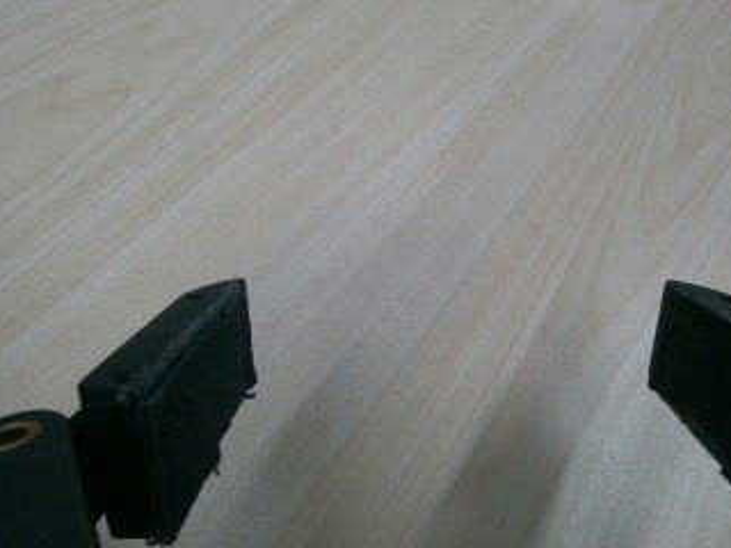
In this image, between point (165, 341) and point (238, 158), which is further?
point (238, 158)

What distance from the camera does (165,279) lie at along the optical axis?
14.0 centimetres

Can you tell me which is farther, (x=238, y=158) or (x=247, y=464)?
(x=238, y=158)

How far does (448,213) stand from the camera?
0.150 meters

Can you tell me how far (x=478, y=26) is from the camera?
194mm

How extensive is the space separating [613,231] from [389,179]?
7.1 cm

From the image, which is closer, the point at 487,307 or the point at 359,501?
the point at 359,501

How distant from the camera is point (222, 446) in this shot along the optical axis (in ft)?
0.390

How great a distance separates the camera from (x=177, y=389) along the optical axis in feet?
0.227

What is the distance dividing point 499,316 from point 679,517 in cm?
6.3

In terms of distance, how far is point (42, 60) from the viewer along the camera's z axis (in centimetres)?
18.3

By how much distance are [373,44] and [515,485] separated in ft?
0.521

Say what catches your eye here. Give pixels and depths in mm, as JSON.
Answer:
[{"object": "bare wooden table", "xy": [405, 172], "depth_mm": 158}]

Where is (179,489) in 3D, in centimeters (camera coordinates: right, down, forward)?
(-2.5, 2.9, 7.0)

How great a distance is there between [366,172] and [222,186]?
4.4 centimetres

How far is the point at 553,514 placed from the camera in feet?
0.360

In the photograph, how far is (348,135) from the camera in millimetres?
165

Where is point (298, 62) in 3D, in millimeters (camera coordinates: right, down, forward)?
(-24, -77, 183)
